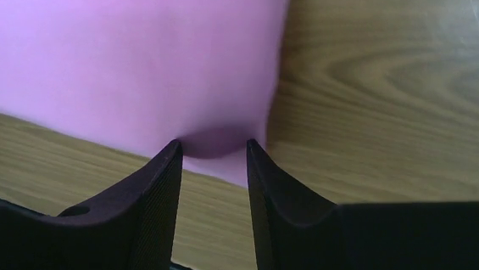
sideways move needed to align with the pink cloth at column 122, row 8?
left: 3.6 cm

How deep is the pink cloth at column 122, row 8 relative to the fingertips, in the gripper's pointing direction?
3.6 cm

